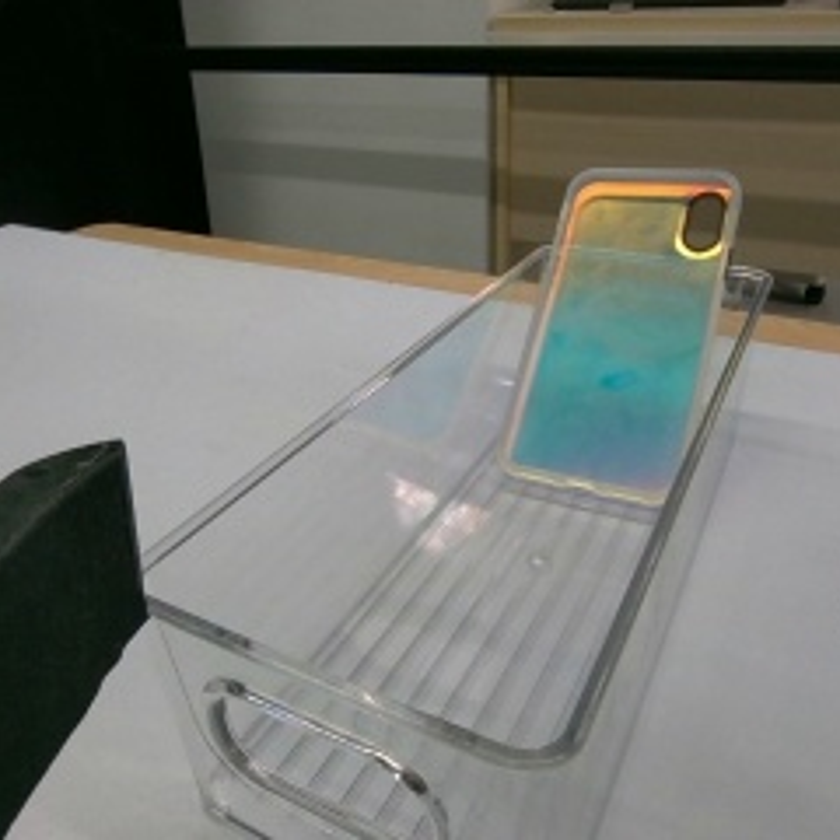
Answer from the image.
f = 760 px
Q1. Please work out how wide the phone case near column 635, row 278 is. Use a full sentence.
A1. The width of the phone case near column 635, row 278 is 6.8 cm.

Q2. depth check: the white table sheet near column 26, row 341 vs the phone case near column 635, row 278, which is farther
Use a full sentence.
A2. For the white table sheet near column 26, row 341 versus the phone case near column 635, row 278, the deeper object is the white table sheet.

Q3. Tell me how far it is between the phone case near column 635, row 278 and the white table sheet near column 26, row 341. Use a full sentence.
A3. From the phone case near column 635, row 278 to the white table sheet near column 26, row 341 it is 35.7 cm.

